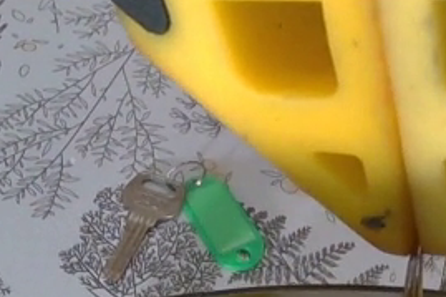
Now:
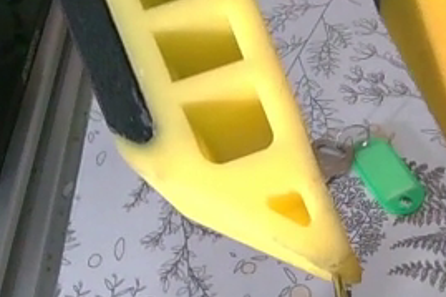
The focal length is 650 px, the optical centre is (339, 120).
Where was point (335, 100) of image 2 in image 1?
[165, 126]
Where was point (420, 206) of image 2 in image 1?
[259, 261]
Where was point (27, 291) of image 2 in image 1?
out of view
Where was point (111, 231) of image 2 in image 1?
out of view
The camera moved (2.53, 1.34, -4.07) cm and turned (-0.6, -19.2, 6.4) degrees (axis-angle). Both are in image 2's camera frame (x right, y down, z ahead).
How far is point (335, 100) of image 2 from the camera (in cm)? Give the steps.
In image 1: (165, 126)
Lens distortion: small
With the camera's turn undone = (165, 126) rotated by (0.6, 19.2, -6.4) degrees = (388, 126)
Shift in x = 388 - 335 = 53 px
Pixels from centre = 388 - 339 = 49 px
Depth = (focal length * move right - pixels from centre * move ahead) / shift = (650 * 2.53 - 49 * (-4.07)) / 53 = (1644.5 - (-199.43)) / 53 = 1843.93 / 53 = 34.8 cm
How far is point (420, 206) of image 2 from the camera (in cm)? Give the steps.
In image 1: (259, 261)
Lens distortion: small
With the camera's turn undone = (259, 261) rotated by (0.6, 19.2, -6.4) degrees = (495, 252)
Shift in x = 495 - 420 = 75 px
Pixels from centre = 495 - 339 = 156 px
Depth = (focal length * move right - pixels from centre * move ahead) / shift = (650 * 2.53 - 156 * (-4.07)) / 75 = (1644.5 - (-634.92)) / 75 = 2279.42 / 75 = 30.4 cm
